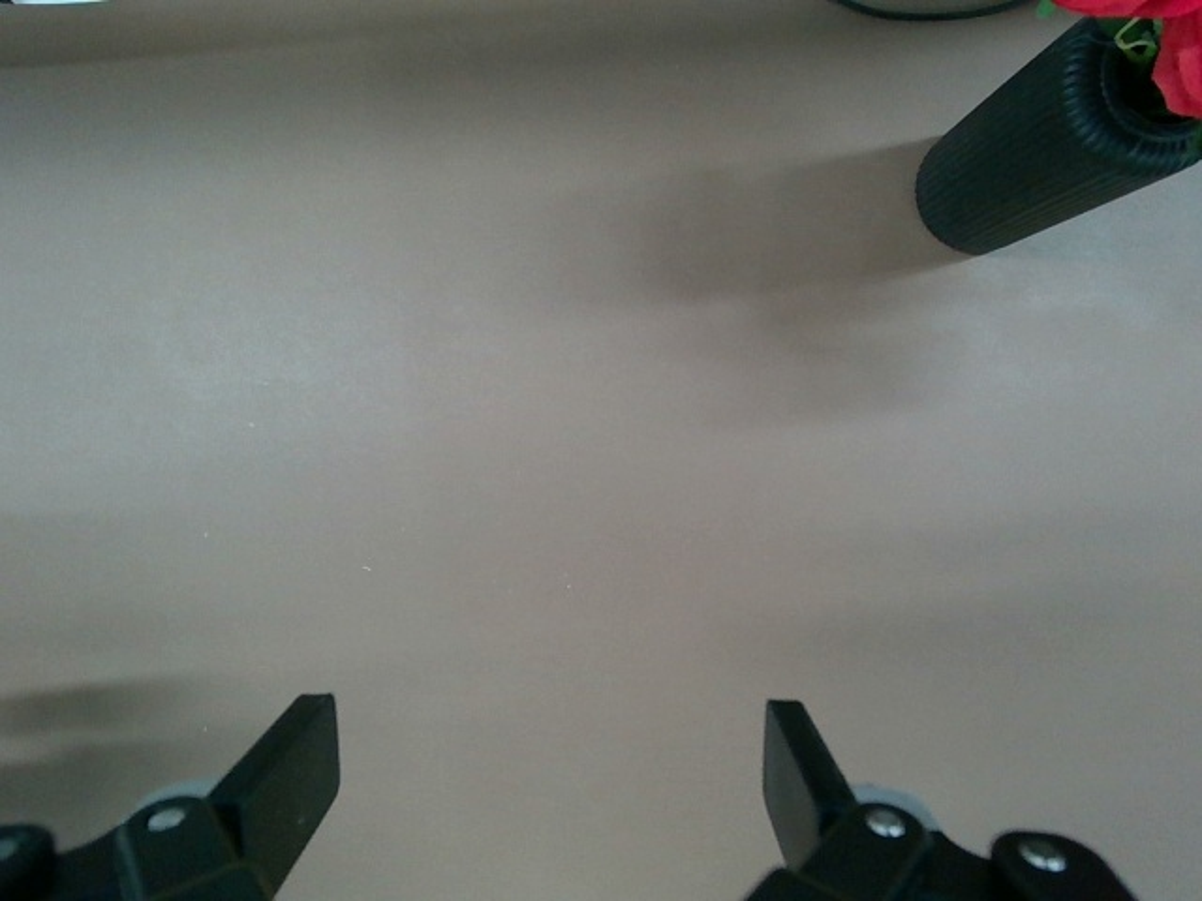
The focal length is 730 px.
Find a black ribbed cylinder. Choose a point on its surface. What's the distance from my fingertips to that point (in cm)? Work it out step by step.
Where the fingertips would meet: at (557, 717), depth ≈ 16.4 cm
Black ribbed cylinder: at (1054, 145), depth ≈ 38.8 cm
Forward = object depth − fingertip depth = 38.8 − 16.4 = 22.4 cm
Right of the fingertips ≈ 25.3 cm
Down from the fingertips ≈ -22.6 cm
Distance = √(forward² + right² + down²) = √(22.4² + 25.3² + (-22.6)²) = 40.7 cm
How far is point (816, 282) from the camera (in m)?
0.55
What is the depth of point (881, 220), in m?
0.55
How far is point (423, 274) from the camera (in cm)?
55.6
